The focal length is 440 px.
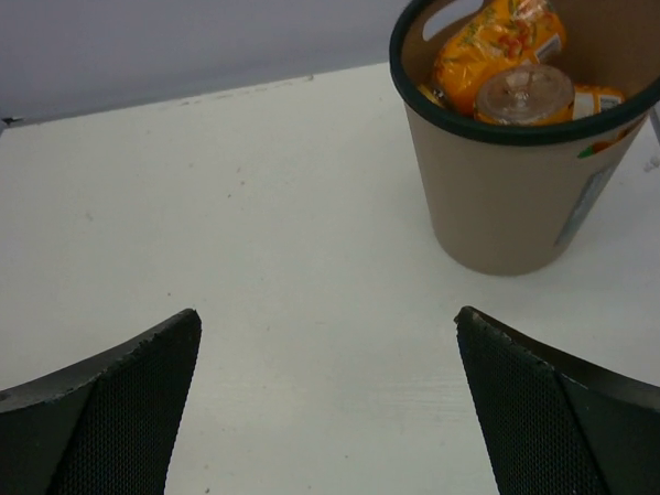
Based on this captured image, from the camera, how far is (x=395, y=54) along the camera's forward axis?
319 millimetres

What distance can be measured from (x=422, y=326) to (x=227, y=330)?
23.3 cm

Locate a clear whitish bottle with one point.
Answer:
(522, 93)

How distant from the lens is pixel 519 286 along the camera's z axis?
0.46 metres

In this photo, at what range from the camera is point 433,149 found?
328mm

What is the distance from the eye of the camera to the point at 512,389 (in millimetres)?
106

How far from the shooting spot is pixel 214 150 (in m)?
0.69

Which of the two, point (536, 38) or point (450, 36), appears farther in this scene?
point (450, 36)

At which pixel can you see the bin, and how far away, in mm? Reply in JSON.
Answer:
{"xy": [506, 194], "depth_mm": 321}

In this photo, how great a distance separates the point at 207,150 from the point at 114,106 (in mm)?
294

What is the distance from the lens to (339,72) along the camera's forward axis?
69.9 cm

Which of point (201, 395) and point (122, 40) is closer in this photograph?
point (201, 395)

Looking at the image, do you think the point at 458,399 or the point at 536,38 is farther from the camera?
the point at 458,399

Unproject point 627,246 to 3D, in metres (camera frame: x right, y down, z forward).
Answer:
(0.316, -0.001, 0.454)

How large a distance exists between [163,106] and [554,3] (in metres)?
0.64

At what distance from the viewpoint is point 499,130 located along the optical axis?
265 millimetres

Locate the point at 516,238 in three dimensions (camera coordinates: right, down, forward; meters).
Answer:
(0.165, -0.008, 0.382)

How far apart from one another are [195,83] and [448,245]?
0.56 m

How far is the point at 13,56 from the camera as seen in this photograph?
77.1cm
